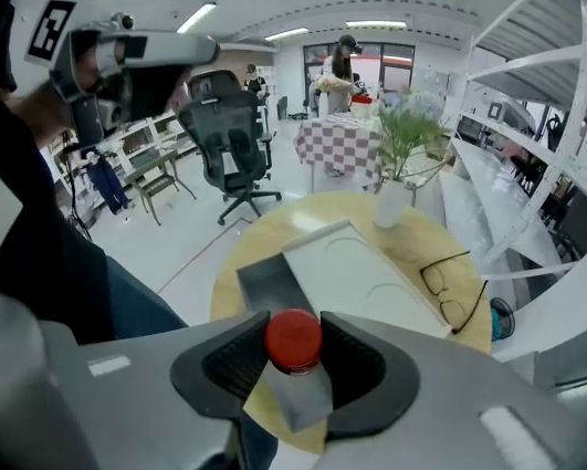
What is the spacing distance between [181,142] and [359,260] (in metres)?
4.560

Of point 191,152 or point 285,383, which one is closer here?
point 285,383

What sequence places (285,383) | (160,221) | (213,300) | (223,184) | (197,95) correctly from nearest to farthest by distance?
(285,383) → (213,300) → (197,95) → (223,184) → (160,221)

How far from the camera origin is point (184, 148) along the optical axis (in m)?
3.058

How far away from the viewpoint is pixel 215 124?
88.2 cm

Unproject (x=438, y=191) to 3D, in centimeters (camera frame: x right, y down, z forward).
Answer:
(184.2, -53.5, 167.1)

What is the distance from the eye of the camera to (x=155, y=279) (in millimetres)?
1125

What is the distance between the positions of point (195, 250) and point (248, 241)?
3.901ft

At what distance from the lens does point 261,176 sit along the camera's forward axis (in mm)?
1248

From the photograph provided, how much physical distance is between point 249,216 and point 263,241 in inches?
49.06

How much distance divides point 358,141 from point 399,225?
867mm

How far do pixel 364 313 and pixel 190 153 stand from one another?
4412mm

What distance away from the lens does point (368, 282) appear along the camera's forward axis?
22.1 centimetres

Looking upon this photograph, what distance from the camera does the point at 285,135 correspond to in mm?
3502

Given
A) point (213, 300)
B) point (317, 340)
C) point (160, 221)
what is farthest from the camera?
point (160, 221)

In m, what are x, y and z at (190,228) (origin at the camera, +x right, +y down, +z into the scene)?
(-1.022, -0.060, 1.503)

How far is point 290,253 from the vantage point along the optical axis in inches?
10.62

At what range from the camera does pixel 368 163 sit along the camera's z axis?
1.033 m

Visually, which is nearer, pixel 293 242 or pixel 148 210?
pixel 293 242

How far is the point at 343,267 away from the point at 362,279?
0.033 meters

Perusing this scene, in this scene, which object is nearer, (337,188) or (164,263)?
(164,263)

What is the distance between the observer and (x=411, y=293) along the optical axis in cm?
19.9

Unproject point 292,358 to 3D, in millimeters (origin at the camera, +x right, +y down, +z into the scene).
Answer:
(-1, 67, 78)
